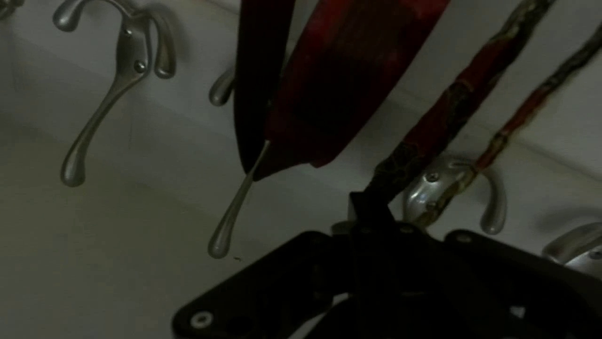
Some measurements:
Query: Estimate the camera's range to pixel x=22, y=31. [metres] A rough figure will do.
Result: 0.21 meters
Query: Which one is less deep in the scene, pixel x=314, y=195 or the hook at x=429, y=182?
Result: The hook at x=429, y=182
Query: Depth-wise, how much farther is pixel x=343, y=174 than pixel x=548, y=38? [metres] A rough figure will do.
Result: 0.05 meters
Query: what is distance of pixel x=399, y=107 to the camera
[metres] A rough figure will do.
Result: 0.18 meters
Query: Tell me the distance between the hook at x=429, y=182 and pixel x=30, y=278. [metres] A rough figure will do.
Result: 0.22 meters
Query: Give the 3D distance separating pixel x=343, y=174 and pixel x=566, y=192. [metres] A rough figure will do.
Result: 0.12 meters
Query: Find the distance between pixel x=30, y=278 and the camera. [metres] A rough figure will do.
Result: 0.19 meters
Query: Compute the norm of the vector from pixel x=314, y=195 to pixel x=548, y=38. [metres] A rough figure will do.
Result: 0.14 meters
